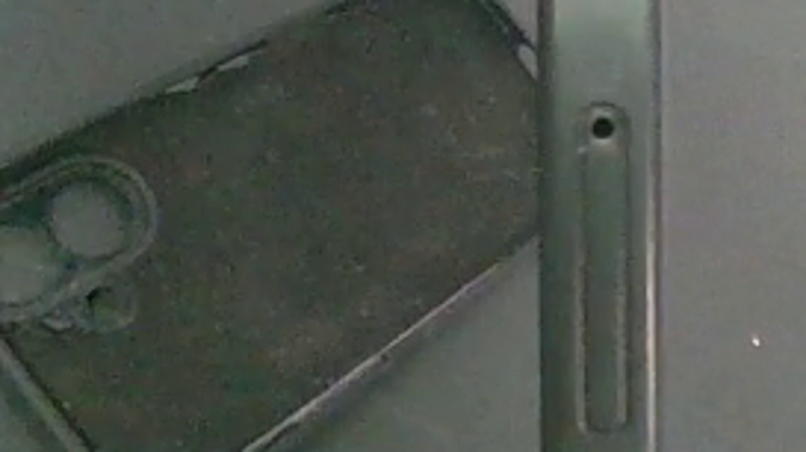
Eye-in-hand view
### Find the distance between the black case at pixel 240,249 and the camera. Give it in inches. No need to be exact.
About 9 in

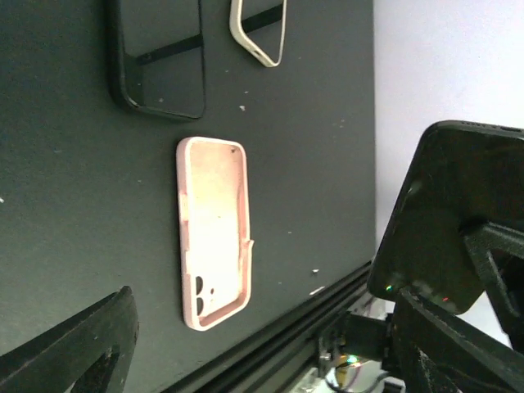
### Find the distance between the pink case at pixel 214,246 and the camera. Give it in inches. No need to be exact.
About 11 in

